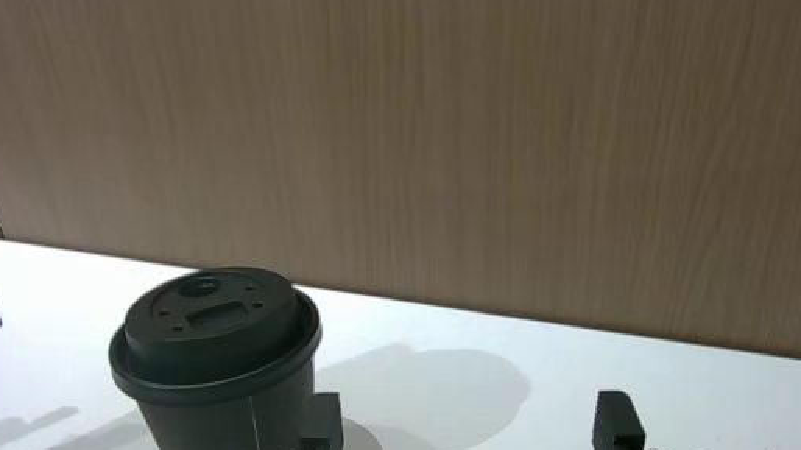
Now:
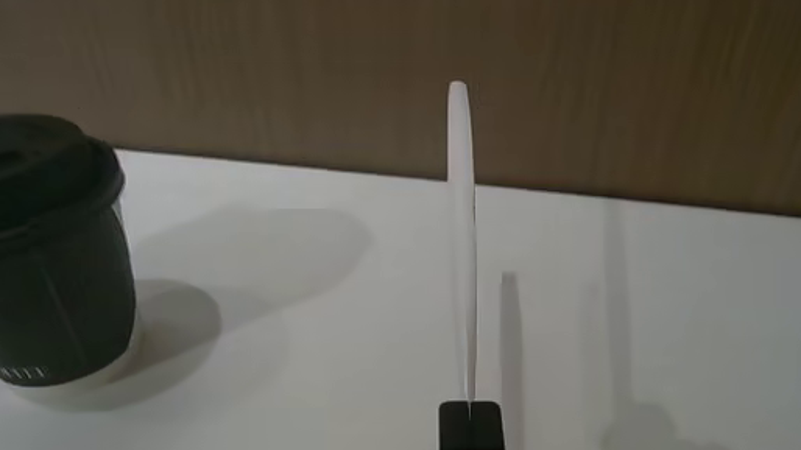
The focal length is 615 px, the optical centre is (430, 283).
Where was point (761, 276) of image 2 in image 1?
out of view
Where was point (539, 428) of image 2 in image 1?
out of view
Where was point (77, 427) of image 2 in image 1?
out of view
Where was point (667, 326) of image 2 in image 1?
out of view
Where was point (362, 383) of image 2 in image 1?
out of view
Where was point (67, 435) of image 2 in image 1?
out of view
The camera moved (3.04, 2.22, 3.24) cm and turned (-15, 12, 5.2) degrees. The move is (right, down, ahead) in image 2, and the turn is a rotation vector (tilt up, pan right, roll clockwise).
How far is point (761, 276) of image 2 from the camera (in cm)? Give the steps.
In image 1: out of view, so can't triangulate
Depth by eye ≈ 30.5 cm
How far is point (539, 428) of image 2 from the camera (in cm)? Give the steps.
In image 1: out of view, so can't triangulate
Depth by eye ≈ 23.6 cm
